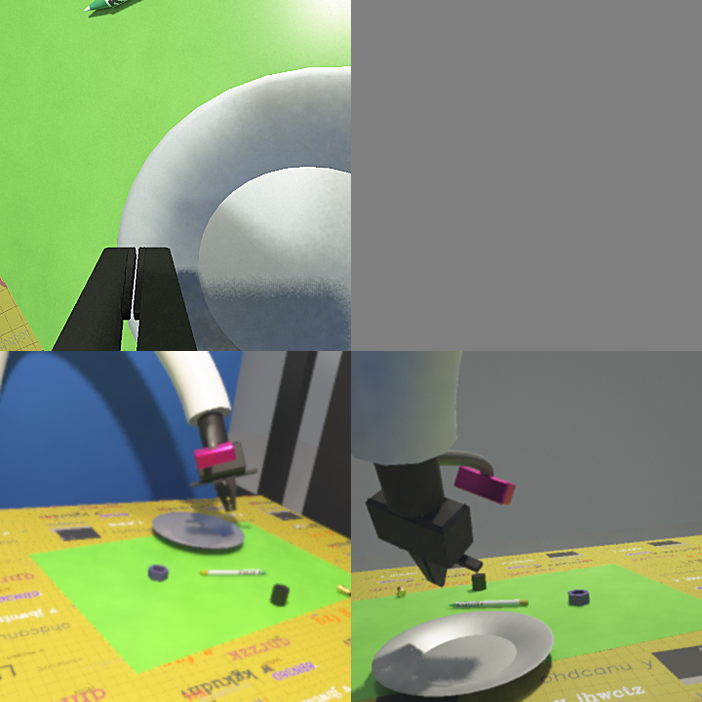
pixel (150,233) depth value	15.2 centimetres
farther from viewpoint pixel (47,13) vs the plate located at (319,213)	pixel (47,13)
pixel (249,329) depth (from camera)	15.1 centimetres
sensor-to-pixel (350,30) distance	12.8 centimetres
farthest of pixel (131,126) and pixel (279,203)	pixel (131,126)
